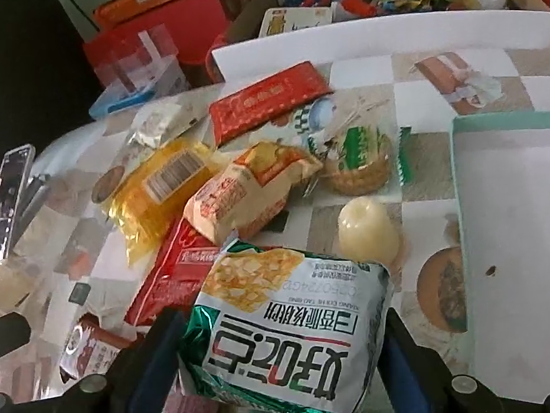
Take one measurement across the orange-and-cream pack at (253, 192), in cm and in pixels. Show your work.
Physical size ≈ 4.6 cm
Edges: (229, 164), (274, 216)
Apparent size = sqrt((274 - 229)^2 + (216 - 164)^2) = 69 px
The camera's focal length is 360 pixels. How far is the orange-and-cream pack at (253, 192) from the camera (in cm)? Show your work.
Distance from the camera = focal length * physical size / apparent size = 360 * 4.6 / 69 = 24.0 cm
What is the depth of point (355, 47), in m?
0.353
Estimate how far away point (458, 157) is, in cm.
22.6
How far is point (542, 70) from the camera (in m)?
0.247
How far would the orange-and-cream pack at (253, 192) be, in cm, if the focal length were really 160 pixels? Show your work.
Distance from the camera = focal length * physical size / apparent size = 160 * 4.6 / 69 = 10.7 cm
